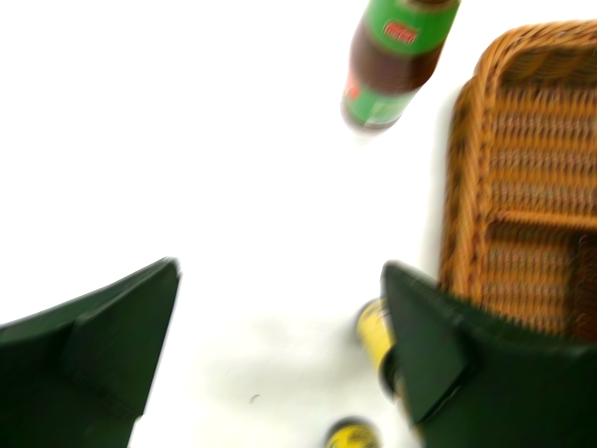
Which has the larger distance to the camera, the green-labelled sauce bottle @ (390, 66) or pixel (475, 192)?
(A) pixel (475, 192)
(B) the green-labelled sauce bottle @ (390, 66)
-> (A) pixel (475, 192)
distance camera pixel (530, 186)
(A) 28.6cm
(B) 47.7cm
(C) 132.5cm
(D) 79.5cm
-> (A) 28.6cm
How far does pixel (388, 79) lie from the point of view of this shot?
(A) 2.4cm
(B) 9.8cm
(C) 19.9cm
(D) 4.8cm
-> (C) 19.9cm
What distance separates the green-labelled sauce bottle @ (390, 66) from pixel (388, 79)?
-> 1.4cm
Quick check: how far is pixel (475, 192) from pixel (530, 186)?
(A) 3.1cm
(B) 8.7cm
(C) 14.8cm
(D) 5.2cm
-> (B) 8.7cm
